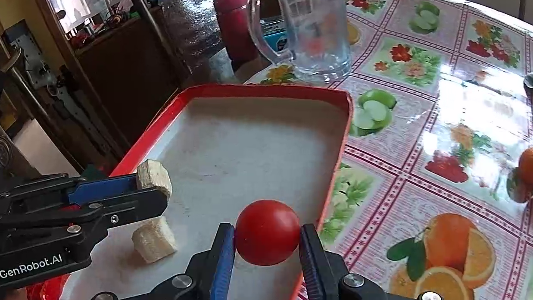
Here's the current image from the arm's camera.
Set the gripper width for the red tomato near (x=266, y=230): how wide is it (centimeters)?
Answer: 2.9 centimetres.
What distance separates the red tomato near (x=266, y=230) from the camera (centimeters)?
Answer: 11.2 centimetres.
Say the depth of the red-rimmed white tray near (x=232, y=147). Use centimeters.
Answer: 26.3 centimetres.
